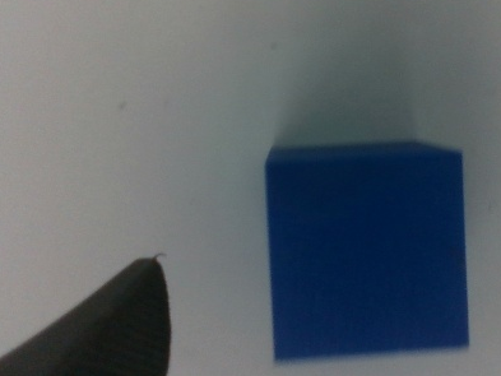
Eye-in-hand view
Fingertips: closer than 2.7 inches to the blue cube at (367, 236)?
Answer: Yes
